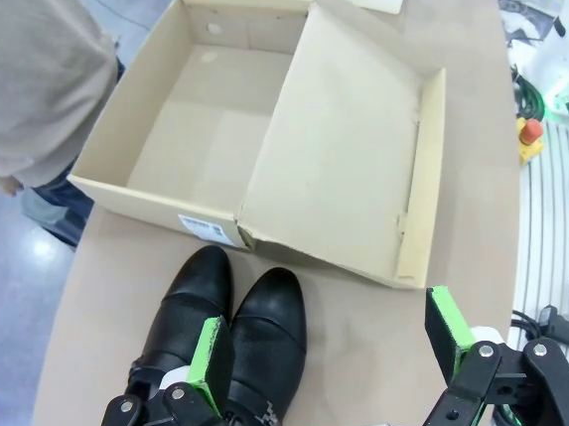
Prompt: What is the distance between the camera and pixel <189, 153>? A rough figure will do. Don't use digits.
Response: fifty centimetres

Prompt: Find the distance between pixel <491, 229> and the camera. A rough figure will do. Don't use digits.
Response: forty-four centimetres

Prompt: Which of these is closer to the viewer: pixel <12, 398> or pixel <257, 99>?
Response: pixel <257, 99>

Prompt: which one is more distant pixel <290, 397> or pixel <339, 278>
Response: pixel <339, 278>

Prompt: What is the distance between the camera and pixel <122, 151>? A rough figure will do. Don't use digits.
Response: forty-five centimetres

